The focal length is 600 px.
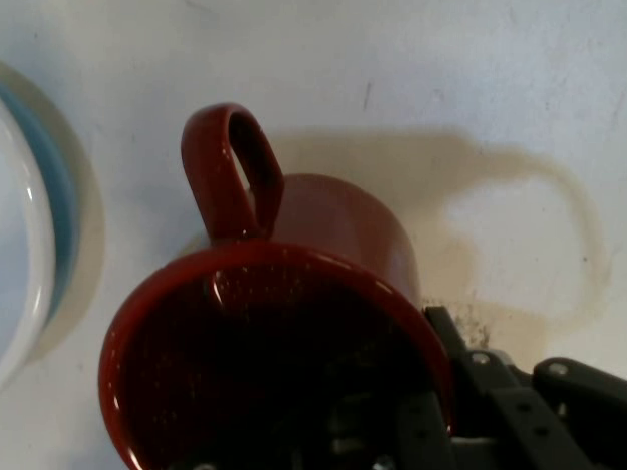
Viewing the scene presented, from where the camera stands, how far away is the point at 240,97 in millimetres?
245

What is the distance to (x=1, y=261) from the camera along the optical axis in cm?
26.8

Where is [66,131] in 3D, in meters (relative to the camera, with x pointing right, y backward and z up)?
(-0.104, -0.258, 0.044)

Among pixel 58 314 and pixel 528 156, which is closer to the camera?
pixel 528 156

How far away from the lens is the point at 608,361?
24.4cm

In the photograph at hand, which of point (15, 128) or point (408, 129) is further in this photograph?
point (408, 129)

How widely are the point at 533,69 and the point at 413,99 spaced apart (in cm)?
4.5

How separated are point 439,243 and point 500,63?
7.2cm

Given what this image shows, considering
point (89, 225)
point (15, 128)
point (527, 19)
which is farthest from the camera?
point (89, 225)

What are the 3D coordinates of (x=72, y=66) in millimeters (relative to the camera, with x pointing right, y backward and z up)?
(-99, -253, 70)

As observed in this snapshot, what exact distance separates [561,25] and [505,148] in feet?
0.16

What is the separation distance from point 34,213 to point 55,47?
0.09m

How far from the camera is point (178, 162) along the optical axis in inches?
9.99

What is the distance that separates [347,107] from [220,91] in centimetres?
5.2

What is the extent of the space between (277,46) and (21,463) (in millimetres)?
227

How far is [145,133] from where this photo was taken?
25.3cm

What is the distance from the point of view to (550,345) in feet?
0.81

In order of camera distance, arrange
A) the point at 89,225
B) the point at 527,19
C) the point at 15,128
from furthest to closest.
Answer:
the point at 89,225 → the point at 527,19 → the point at 15,128

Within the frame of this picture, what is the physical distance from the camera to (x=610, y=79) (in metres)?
0.23

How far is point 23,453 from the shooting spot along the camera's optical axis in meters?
0.29

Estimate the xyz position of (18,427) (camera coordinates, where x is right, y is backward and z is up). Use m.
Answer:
(-0.138, -0.287, -0.090)

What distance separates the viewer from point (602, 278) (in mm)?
239

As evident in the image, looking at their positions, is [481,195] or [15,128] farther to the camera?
[481,195]
